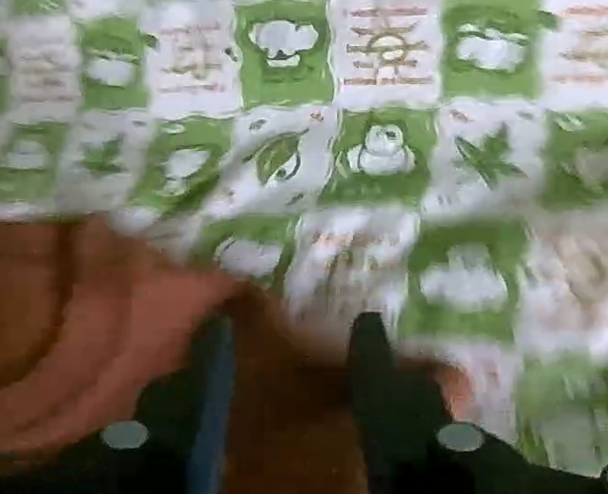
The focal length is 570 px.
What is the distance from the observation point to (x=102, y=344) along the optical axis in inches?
7.66

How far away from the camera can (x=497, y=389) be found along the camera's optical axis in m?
0.171

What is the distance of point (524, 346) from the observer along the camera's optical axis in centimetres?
17.4

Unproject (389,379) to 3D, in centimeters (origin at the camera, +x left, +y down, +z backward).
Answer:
(-1.6, 2.5, -10.2)

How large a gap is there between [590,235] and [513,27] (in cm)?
8.9

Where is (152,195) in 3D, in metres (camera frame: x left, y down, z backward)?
(0.065, -0.021, -0.237)

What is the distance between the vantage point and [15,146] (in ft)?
0.839

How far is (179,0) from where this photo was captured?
23.8 centimetres

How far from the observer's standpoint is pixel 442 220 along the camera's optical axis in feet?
0.654

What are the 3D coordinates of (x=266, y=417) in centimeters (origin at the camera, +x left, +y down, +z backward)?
(1.2, 5.5, -17.6)

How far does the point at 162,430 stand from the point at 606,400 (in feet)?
0.462

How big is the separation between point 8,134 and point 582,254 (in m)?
0.267

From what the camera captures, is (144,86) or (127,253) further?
(144,86)

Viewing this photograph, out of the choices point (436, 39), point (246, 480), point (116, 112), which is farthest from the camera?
point (116, 112)

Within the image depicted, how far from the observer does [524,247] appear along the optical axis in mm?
186

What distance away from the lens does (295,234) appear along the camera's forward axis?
213mm

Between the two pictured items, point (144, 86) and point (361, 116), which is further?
point (144, 86)

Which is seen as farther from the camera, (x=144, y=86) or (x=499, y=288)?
(x=144, y=86)

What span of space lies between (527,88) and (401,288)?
10.0 centimetres

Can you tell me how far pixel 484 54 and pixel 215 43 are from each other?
0.119 metres

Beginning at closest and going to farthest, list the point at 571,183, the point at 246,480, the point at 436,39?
the point at 246,480
the point at 571,183
the point at 436,39

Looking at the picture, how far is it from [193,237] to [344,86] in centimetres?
9.0

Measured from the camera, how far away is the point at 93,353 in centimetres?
19.4
